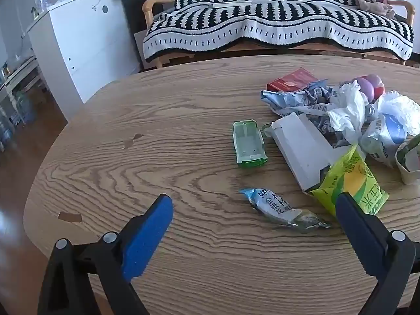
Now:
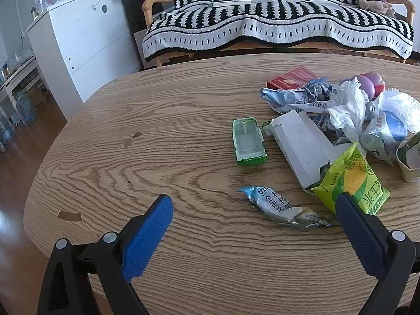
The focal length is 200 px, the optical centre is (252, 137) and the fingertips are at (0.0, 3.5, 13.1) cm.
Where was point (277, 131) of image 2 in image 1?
[278, 133]
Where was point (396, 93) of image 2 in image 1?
[395, 95]
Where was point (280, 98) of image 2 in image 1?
[280, 101]
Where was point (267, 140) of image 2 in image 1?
[267, 143]
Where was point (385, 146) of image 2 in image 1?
[385, 149]
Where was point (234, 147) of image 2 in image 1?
[235, 149]
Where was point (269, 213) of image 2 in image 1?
[269, 215]
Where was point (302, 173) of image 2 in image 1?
[302, 176]
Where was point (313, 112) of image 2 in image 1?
[313, 115]
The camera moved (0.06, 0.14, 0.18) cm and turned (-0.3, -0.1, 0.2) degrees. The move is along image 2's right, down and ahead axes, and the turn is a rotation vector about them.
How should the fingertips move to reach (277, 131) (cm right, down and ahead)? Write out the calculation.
Match in image 1: (278, 133)
Lens distortion: small
Corrected for the turn = (278, 133) rotated by (0.3, 0.1, -0.2) degrees = (278, 132)
Parallax in x = 278 − 277 = 1 px, too small to triangulate
Depth by eye ≈ 23.6 cm
Right of the camera ≈ 3.1 cm
Down from the camera ≈ -0.7 cm
Offset = (right, down, depth) − fingertips = (3.1, -0.7, 23.6) − (0.0, 3.5, 13.1) = (3.1, -4.2, 10.5) cm
Between the fingers? no
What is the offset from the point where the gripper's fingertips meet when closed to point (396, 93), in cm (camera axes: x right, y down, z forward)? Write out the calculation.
Match in image 1: (395, 95)
Lens distortion: too large to triangulate
Depth by eye ≈ 22.5 cm
Right of the camera ≈ 20.4 cm
Down from the camera ≈ -6.3 cm
Offset = (right, down, depth) − fingertips = (20.4, -6.3, 22.5) − (0.0, 3.5, 13.1) = (20.4, -9.8, 9.4) cm
Between the fingers? no
